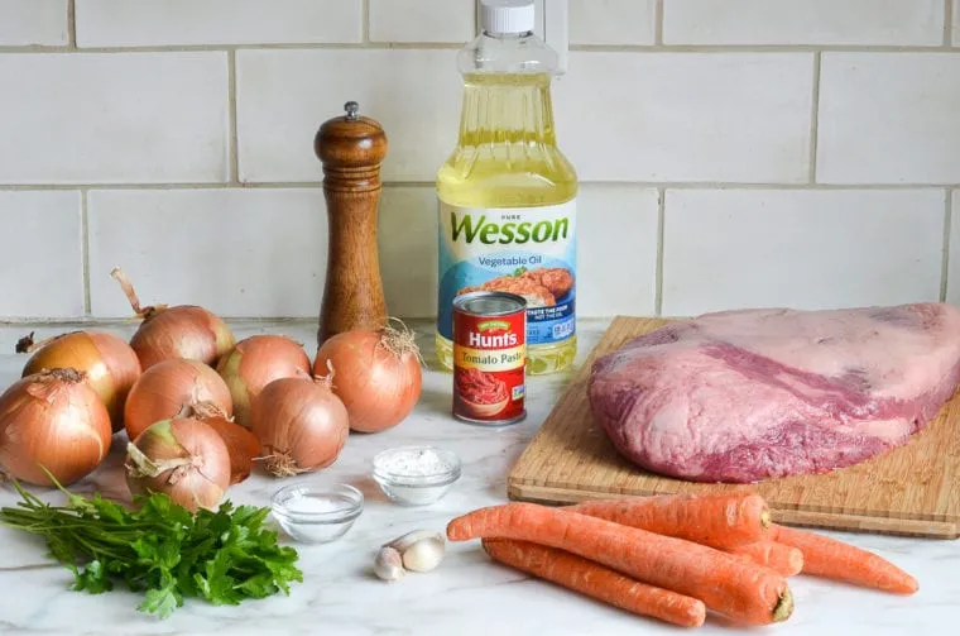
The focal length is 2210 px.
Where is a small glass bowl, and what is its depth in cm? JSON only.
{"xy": [317, 511], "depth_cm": 146.8}
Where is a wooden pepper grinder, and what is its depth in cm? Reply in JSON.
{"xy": [351, 223], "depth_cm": 175.4}
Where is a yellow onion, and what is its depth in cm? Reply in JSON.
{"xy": [176, 330], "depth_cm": 166.1}
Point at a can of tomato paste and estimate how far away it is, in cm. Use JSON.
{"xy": [489, 358], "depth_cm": 163.8}
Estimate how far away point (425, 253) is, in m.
1.897
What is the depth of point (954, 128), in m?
1.839
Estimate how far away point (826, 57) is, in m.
1.824
